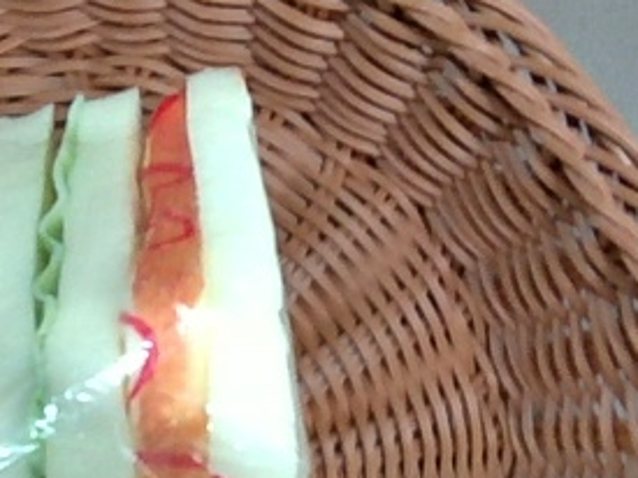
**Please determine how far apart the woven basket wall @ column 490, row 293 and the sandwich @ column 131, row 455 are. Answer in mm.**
126 millimeters

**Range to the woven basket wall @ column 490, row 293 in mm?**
221 millimeters

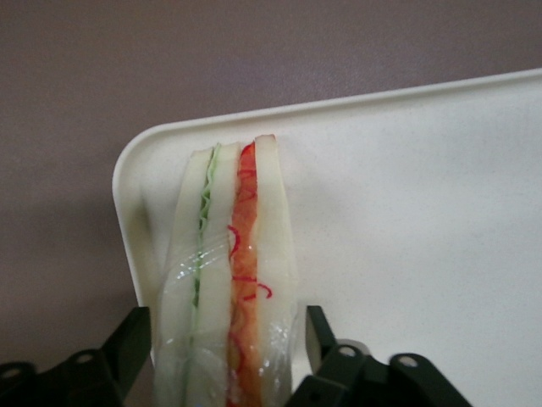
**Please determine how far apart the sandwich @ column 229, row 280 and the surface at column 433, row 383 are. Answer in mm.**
75 millimeters

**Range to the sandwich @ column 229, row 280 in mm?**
128 millimeters

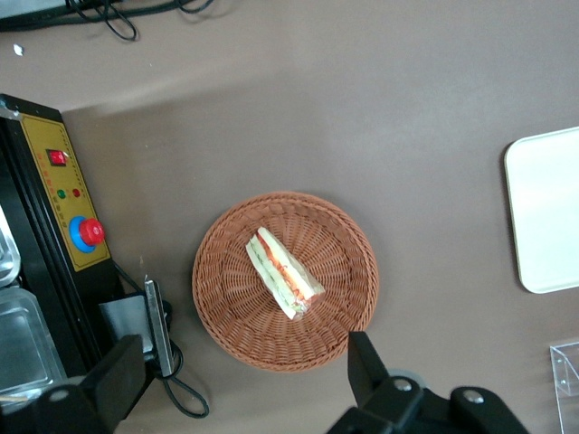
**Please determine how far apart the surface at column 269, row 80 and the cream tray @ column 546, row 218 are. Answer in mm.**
516 millimeters

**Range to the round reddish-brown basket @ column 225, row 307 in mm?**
598 millimeters

